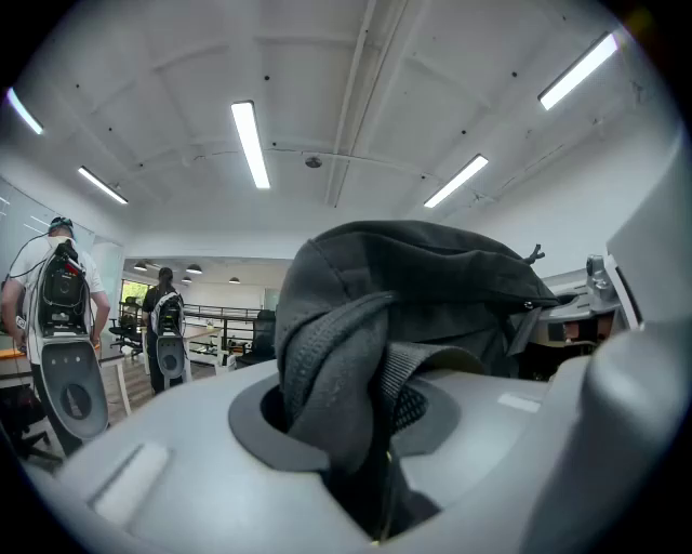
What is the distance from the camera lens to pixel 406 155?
7.476 feet

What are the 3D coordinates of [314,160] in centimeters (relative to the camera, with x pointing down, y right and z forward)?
(-132.6, -33.8, 165.3)

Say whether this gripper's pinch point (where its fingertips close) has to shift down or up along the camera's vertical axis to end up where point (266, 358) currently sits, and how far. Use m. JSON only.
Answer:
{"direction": "down", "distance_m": 1.257}

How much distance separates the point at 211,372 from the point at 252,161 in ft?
10.951

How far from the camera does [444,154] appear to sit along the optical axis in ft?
6.938

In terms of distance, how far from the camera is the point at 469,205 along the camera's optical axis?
114.50 inches

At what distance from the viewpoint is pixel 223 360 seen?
2240 mm

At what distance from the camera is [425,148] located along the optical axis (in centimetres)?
209.7

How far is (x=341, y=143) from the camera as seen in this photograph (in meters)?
2.138

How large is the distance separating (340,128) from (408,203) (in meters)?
2.367

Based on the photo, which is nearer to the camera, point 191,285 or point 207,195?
point 207,195

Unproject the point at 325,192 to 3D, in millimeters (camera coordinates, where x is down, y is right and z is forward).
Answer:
(-1811, -378, 3329)

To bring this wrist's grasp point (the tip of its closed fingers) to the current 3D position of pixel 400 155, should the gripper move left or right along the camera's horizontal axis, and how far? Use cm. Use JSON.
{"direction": "right", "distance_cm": 95.4}

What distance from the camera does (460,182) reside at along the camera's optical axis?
1.891m

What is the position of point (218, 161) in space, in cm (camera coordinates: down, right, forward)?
(-212.5, -233.3, 224.6)

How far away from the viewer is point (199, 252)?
2.764m

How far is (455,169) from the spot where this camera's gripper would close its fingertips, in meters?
3.653

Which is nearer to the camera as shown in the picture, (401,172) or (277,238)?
(401,172)

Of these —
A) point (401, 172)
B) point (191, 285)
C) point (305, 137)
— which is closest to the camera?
point (305, 137)

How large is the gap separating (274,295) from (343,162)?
505.9cm

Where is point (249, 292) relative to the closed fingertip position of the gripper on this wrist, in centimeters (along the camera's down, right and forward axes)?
(63.7, -361.5, 562.6)

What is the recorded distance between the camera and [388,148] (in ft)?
7.227

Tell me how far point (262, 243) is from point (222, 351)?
7.169ft

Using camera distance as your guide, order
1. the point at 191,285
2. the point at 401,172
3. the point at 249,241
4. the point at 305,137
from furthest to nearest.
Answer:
the point at 191,285 > the point at 249,241 > the point at 401,172 > the point at 305,137

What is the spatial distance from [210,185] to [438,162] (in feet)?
15.332

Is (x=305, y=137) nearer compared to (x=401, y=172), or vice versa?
(x=305, y=137)

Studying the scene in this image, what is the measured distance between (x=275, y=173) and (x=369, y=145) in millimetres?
1834
